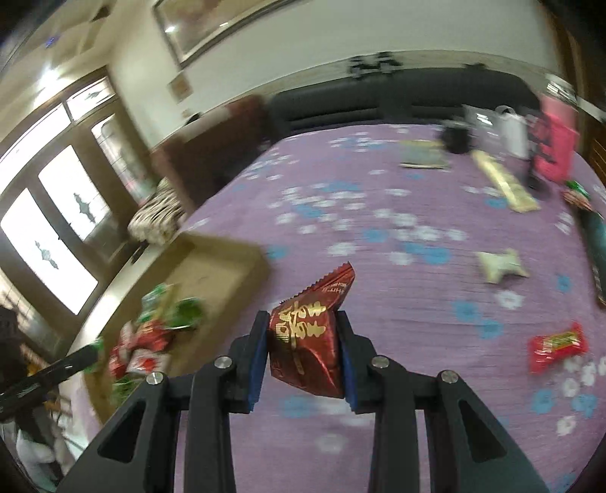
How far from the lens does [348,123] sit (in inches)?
47.49

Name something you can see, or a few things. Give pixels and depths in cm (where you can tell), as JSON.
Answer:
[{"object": "small red candy packet", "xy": [556, 344]}, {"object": "box", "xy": [211, 257], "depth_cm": 33.1}, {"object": "pale packet", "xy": [499, 266], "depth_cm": 15.9}, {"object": "pink packet", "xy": [555, 148]}, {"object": "purple flowered cloth", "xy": [378, 235], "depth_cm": 25.5}]

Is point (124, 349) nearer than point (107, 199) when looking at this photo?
Yes

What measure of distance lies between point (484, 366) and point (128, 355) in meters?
0.39

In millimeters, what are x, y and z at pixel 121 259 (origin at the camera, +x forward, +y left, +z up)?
(2354, 2332, -43)

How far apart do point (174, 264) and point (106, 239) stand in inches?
115.07

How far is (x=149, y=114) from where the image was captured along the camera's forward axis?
2.12m

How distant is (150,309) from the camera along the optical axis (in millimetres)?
267

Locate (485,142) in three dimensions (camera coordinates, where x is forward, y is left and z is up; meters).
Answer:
(0.298, -0.347, 0.215)

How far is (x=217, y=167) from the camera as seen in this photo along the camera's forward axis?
135.0 centimetres

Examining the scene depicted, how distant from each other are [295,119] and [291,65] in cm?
48.3

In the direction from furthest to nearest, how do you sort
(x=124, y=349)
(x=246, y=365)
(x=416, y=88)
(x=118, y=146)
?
(x=118, y=146) → (x=416, y=88) → (x=124, y=349) → (x=246, y=365)

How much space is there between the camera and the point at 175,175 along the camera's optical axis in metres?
1.14

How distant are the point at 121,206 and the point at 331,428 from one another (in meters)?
3.30

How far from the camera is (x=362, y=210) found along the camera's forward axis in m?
0.29

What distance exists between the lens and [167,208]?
5.873ft

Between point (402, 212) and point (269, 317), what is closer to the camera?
point (269, 317)

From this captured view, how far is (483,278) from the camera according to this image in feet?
0.56
